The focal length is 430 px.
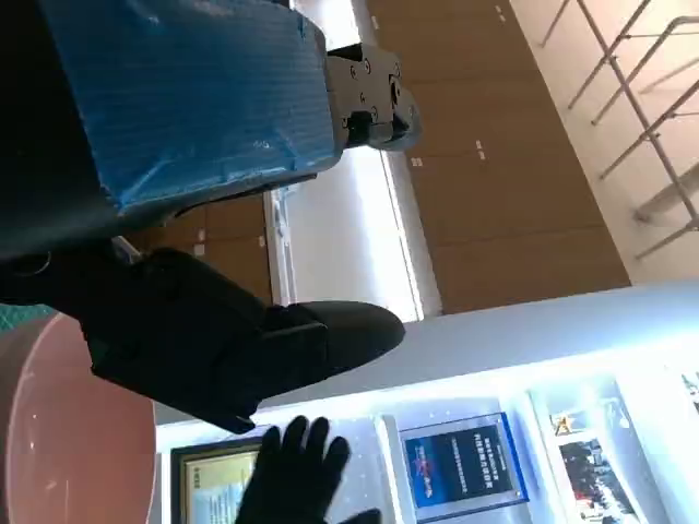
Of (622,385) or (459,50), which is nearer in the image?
(622,385)

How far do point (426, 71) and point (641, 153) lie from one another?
138.1 cm

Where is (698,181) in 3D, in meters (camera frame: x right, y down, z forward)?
(1.775, -0.421, 2.149)

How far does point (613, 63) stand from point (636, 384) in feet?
7.93

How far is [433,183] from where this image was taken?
2064 millimetres

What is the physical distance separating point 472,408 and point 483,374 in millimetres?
143

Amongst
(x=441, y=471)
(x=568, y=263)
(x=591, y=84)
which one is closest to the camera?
(x=441, y=471)

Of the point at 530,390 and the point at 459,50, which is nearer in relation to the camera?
the point at 530,390

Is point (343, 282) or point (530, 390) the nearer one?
point (530, 390)

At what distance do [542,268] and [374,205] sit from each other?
34.89 inches

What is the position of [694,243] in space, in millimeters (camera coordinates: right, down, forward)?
(1822, -109, 2232)

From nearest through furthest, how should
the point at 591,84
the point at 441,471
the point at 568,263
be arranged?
1. the point at 441,471
2. the point at 568,263
3. the point at 591,84

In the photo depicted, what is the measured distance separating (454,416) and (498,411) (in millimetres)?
118

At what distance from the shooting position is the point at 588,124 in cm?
262.6

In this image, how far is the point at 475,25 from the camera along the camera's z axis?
2.53m

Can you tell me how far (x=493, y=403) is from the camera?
1.12m

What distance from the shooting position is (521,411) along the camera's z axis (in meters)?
1.09

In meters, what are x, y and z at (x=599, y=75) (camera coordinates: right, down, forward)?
(1.641, -1.236, 2.772)

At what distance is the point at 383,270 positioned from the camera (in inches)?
82.81

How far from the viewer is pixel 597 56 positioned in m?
2.84

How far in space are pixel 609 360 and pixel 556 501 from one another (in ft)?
1.21

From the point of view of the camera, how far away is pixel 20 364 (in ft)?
0.89

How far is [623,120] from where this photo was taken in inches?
103.07
